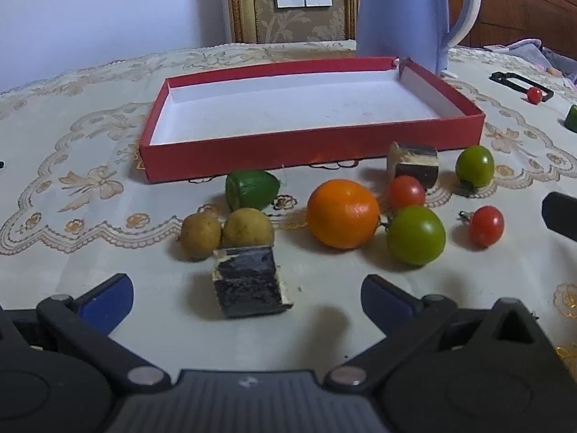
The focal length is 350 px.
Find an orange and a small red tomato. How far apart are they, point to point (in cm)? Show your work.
Orange: pixel (342, 208), depth ≈ 19.0 cm
Small red tomato: pixel (406, 191), depth ≈ 21.3 cm
Gap across the image ≈ 5.3 cm
Depth gap = 21.3 - 19.0 = 2.3 cm
Total distance = sqrt(gap across the image^2 + depth gap^2) = sqrt(5.3^2 + 2.3^2) = 5.8 cm
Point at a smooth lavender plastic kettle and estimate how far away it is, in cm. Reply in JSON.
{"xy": [403, 3], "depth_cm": 39.1}
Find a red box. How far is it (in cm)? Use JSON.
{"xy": [272, 116], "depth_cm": 35.8}
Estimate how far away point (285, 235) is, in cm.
21.8
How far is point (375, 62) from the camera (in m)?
0.42
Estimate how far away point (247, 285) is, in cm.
15.4
